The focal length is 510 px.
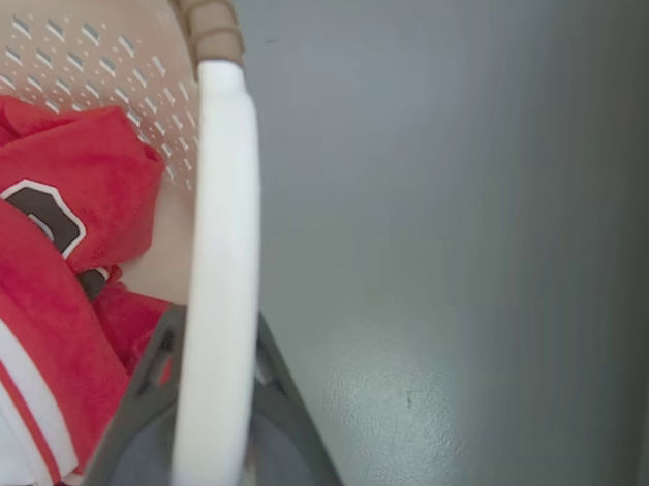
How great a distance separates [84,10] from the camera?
0.139m

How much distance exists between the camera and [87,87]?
172mm

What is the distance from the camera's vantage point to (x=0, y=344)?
144mm

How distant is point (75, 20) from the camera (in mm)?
143

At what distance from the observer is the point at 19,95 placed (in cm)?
17.8

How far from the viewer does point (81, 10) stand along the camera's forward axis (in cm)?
13.9

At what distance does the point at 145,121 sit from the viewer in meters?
0.181

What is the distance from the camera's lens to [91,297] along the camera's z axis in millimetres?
184

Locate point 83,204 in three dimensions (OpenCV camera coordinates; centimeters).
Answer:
(-8.8, -1.5, 17.4)

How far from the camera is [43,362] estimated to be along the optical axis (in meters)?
0.152
